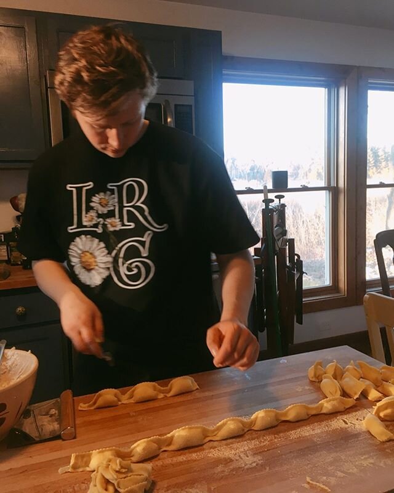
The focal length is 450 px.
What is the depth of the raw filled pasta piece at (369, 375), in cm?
91.7
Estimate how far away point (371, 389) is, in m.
0.861
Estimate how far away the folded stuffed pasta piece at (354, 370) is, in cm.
93.8
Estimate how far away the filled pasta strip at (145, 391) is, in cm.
88.0
